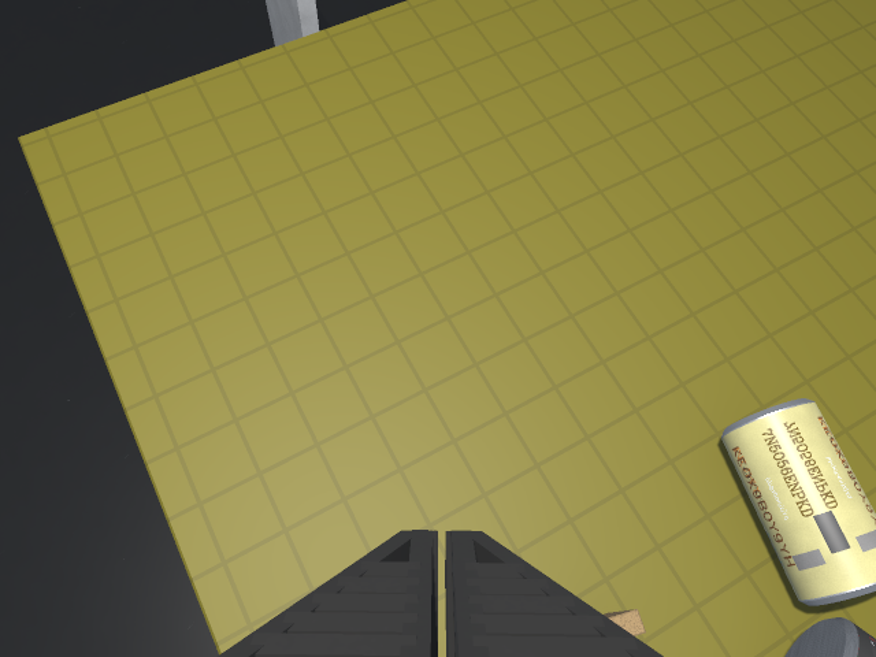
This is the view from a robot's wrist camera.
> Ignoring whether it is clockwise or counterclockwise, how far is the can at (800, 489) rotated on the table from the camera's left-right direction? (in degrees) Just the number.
73
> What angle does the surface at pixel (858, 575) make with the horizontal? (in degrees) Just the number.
20
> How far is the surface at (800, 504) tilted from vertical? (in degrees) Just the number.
49
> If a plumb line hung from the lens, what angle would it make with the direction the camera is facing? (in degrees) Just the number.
24
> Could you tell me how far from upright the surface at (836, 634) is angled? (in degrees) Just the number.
0
